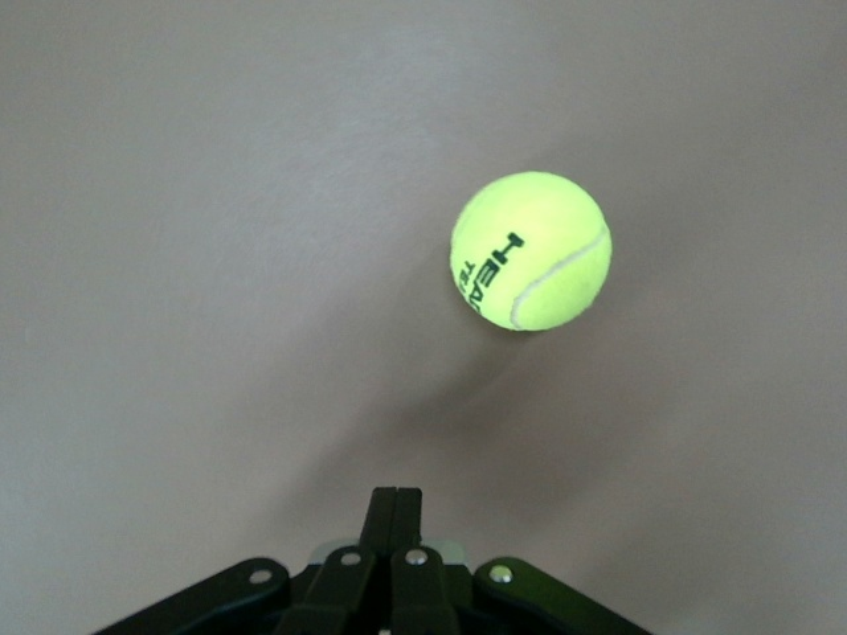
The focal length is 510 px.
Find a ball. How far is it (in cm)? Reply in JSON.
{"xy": [530, 253], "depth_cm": 18.9}
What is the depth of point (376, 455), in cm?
25.5
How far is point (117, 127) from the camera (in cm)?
22.5
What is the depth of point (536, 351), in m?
0.252
